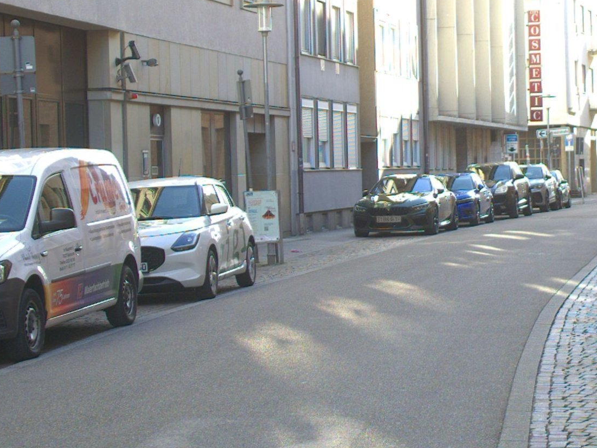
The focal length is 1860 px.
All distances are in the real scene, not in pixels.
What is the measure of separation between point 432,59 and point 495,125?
13.4 meters

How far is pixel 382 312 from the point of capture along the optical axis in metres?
18.9

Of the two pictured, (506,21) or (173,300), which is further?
(506,21)

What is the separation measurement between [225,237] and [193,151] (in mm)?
11912

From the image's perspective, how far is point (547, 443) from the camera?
10372 millimetres

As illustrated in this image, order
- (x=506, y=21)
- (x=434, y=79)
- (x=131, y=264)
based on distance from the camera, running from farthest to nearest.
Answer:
(x=506, y=21) → (x=434, y=79) → (x=131, y=264)

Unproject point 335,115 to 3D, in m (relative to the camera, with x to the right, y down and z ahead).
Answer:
(0.90, -2.60, 44.94)

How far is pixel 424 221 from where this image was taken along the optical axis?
41.9m

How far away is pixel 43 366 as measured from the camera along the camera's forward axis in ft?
49.9

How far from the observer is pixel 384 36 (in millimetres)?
51578

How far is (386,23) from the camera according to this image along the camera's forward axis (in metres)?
51.5

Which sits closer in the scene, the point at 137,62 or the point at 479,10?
the point at 137,62

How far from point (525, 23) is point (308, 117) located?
36111mm

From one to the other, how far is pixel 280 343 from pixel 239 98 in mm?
21188

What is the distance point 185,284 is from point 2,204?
10.4 ft

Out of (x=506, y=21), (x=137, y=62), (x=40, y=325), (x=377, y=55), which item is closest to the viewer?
(x=40, y=325)

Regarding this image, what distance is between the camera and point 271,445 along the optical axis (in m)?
10.6

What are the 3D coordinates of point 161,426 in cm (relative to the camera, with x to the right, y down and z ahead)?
(-81, 120, 1116)

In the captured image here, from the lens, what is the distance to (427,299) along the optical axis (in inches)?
812

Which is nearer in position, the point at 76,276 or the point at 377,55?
the point at 76,276

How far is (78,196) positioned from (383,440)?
23.6ft

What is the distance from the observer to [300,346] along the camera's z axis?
15626 millimetres

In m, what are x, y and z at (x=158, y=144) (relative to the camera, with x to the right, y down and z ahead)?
(-2.42, -1.36, 32.18)
